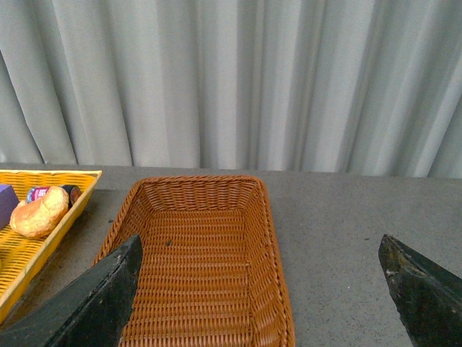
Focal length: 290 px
left or right from the jaws to the brown basket at (212, 289): left
estimated depth of the brown basket at (212, 289) (cm): 40
Image up/down needed from the gripper's centerline for the brown basket at (212, 289): down
